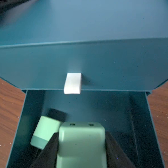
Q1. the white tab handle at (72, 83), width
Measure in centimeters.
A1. My estimate is 1.5 cm.

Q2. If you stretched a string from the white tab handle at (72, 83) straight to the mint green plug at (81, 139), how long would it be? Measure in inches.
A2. Somewhere around 1.7 in.

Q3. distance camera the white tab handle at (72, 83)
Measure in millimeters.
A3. Close to 85 mm.

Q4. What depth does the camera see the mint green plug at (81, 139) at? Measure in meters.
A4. It's roughly 0.078 m from the lens.

